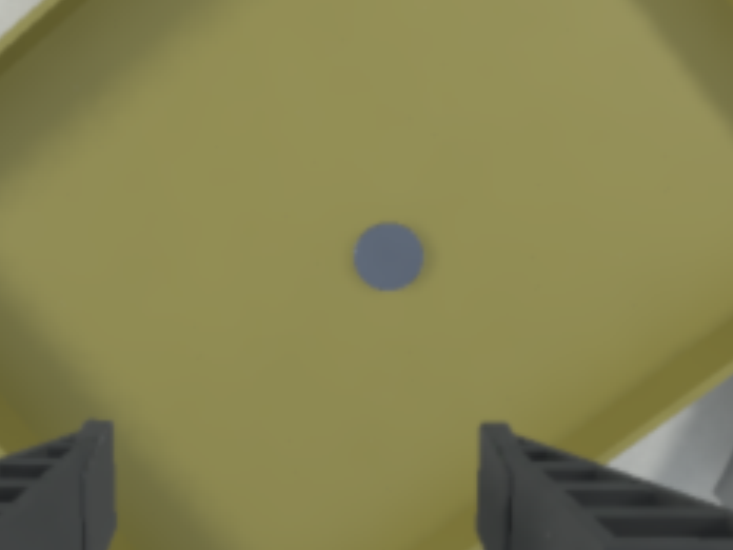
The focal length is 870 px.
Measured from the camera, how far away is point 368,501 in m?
0.314

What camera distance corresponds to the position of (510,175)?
11.46 inches

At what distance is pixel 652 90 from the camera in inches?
11.31

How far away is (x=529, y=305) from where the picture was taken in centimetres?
30.1

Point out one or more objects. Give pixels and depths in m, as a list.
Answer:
- coin (387,257): 0.293 m
- tray (339,83): 0.282 m
